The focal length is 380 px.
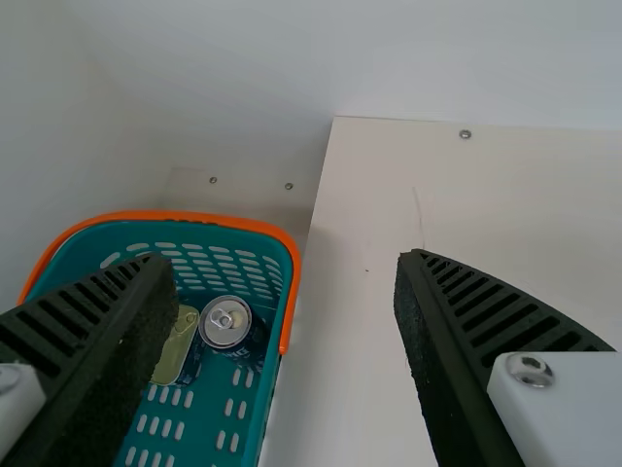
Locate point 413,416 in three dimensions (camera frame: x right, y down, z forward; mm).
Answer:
(90, 167, 332)

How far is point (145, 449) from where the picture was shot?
470mm

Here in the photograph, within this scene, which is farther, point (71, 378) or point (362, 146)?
point (362, 146)

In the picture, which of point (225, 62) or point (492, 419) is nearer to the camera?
point (492, 419)

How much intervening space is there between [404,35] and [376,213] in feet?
0.624

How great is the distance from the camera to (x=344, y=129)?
1.637 ft

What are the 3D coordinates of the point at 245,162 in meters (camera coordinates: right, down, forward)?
(-0.111, -0.109, 0.643)

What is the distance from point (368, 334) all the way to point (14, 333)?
327mm

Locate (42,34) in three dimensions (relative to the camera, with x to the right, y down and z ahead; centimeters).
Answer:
(-30.9, -22.2, 43.2)

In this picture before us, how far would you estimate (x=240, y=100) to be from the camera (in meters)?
0.517

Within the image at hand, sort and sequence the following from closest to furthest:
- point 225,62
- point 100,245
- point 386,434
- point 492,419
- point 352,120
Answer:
point 492,419 < point 386,434 < point 100,245 < point 225,62 < point 352,120

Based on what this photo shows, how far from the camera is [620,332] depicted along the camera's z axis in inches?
13.55

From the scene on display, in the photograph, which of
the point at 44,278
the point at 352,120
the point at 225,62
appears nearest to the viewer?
the point at 44,278

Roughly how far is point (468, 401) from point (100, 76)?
0.595 m

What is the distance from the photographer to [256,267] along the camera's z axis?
0.453 metres

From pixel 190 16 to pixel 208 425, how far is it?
1.600ft

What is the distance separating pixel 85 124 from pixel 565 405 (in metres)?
0.588

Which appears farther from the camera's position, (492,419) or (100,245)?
(100,245)

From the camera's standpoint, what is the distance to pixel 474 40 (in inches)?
15.11

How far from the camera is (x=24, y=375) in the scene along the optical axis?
0.065 m

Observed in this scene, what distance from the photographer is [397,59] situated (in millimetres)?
419

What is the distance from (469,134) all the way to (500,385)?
0.461 metres

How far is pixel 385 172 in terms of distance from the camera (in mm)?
460
